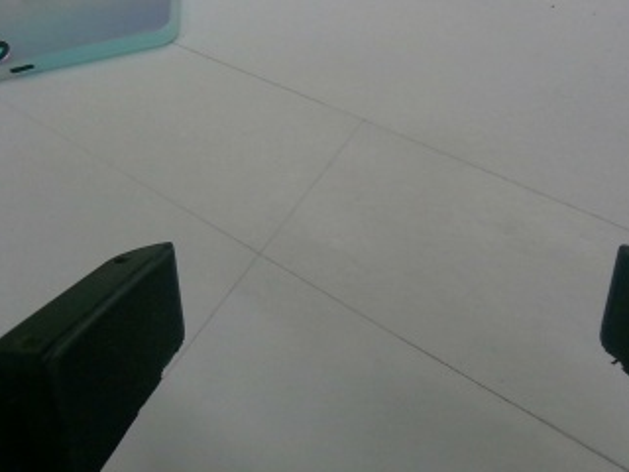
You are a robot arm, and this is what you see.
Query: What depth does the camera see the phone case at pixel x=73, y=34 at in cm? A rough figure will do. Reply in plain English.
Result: Looks like 30 cm.
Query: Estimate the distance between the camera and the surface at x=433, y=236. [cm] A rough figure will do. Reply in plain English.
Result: It's 19 cm away.
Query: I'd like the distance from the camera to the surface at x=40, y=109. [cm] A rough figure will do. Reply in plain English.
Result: About 28 cm from the camera.
